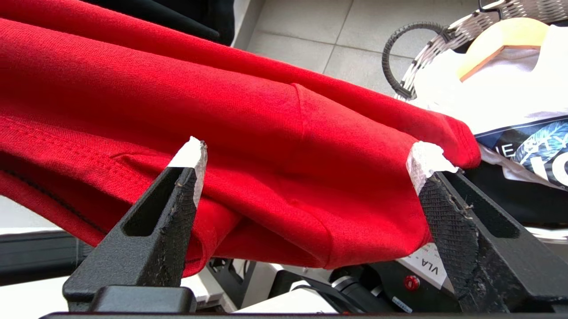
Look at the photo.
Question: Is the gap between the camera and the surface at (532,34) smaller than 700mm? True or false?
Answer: True

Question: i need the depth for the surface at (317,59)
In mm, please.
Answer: Around 1192mm

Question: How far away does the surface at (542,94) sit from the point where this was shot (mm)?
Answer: Around 388mm

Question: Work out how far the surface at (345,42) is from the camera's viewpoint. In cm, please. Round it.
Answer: Around 110cm

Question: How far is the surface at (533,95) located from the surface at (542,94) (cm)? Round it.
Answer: Around 1cm

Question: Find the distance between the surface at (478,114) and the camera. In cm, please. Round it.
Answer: Around 44cm

